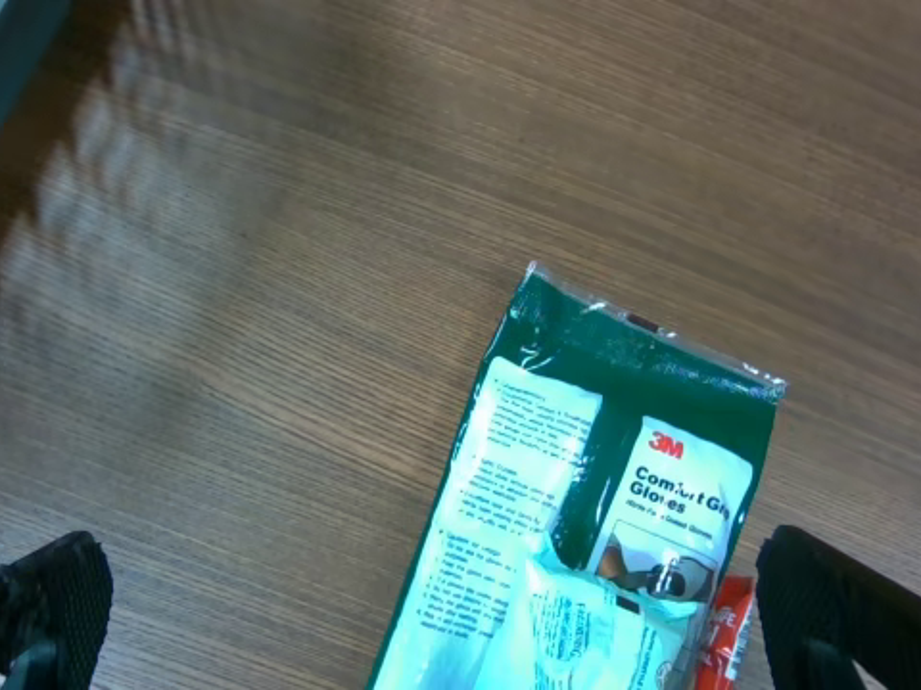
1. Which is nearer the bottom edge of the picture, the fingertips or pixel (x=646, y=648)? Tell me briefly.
Pixel (x=646, y=648) is nearer the bottom of the picture than the fingertips.
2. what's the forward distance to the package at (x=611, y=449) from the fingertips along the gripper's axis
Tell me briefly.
Approx. 15.2 cm.
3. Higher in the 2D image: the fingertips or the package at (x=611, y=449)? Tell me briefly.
The package at (x=611, y=449) is higher in the 2D image.
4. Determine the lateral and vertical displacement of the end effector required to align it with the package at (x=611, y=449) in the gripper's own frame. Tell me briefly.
Move the gripper 7.6 cm right and 8.6 cm down.
